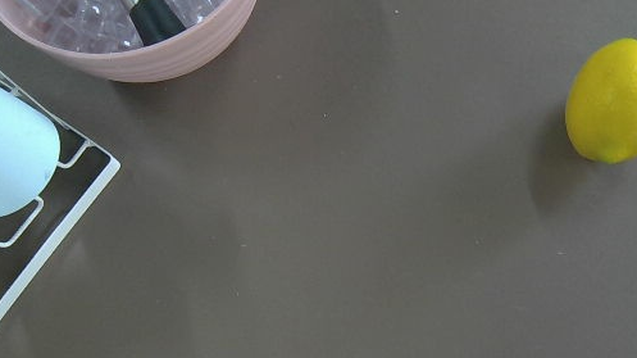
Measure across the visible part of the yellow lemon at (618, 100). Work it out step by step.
True size ≈ 8.3 cm
Endpoints: (618, 40), (618, 162)
Apparent size = 162 − 40 = 122 px
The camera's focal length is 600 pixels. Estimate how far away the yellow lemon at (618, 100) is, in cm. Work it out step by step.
Distance = focal length × true size ÷ apparent size = 600 × 8.3 ÷ 122 = 40.8 cm
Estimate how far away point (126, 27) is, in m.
0.42
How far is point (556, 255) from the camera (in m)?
0.42
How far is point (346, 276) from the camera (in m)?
0.43
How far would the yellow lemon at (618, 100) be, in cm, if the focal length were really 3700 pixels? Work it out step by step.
Distance = focal length × true size ÷ apparent size = 3700 × 8.3 ÷ 122 = 251.7 cm
